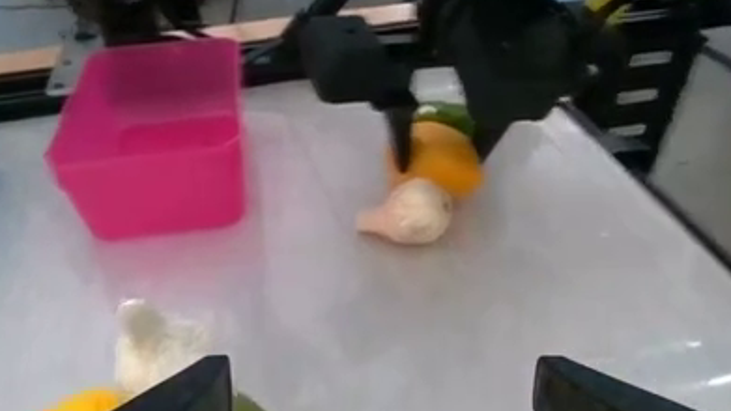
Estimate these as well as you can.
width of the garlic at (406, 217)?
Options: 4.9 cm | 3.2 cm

4.9 cm

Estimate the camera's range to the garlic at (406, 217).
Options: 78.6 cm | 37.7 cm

37.7 cm

